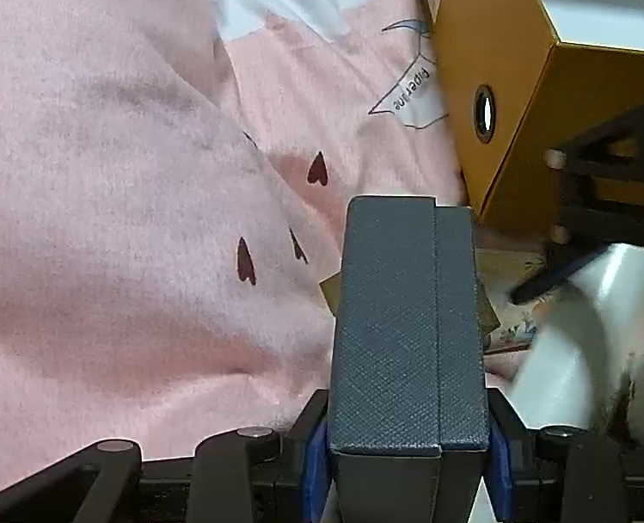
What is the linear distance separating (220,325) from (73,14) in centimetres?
12.0

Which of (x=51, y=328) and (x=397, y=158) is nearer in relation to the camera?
(x=51, y=328)

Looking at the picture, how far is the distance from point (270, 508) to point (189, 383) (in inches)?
3.79

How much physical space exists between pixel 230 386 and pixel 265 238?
0.174ft

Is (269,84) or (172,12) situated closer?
(172,12)

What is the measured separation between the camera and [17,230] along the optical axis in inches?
6.58

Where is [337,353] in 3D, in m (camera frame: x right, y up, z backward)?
(0.003, -0.019, -0.130)

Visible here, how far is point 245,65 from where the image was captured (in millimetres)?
318

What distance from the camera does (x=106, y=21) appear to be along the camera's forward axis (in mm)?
208

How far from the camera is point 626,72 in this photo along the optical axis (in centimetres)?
21.7

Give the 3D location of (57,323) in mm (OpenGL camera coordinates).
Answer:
(-77, -18, -173)

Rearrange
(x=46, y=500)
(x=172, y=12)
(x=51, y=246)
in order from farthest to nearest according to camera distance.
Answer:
(x=172, y=12), (x=51, y=246), (x=46, y=500)

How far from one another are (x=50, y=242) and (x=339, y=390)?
0.098m

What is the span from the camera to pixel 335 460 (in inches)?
4.66

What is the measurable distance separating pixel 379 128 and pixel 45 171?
0.189 metres

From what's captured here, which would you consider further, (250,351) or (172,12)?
(172,12)

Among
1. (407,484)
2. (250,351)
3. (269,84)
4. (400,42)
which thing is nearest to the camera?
(407,484)

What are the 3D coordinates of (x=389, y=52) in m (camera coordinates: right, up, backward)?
(0.037, 0.120, -0.354)

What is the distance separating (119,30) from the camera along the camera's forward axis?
0.688 feet

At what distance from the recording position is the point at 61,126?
0.599ft

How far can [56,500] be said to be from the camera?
86 mm

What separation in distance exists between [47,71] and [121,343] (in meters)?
0.089

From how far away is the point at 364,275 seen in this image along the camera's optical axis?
0.142 m
